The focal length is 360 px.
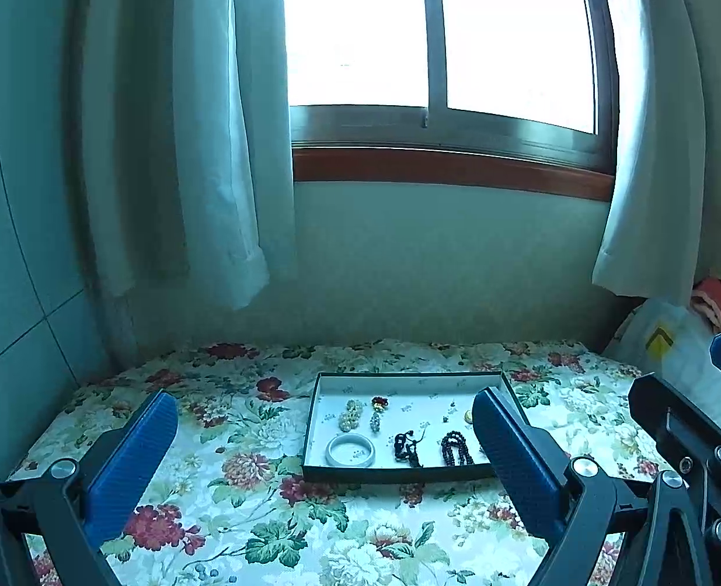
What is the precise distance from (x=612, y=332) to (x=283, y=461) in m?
0.937

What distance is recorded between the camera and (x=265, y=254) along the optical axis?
645mm

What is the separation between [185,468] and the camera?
416mm

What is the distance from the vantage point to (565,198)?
2.454 feet

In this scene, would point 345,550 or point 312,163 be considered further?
point 312,163

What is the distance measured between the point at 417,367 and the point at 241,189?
0.457 meters

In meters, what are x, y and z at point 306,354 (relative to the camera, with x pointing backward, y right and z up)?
(-0.746, -0.113, -0.129)

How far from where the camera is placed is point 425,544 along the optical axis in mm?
336

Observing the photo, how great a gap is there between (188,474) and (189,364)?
1.060ft

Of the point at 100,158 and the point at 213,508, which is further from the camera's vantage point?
the point at 100,158

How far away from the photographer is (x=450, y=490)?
410 millimetres

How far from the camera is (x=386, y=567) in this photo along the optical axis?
0.308 m

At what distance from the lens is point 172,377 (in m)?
0.636

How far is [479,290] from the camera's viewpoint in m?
0.819

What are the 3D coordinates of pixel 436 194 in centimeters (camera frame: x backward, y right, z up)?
(-73.3, 16.3, 20.8)

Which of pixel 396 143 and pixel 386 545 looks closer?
pixel 386 545

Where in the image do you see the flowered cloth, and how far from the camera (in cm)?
[268, 545], 32.6 cm

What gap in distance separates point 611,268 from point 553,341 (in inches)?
9.39
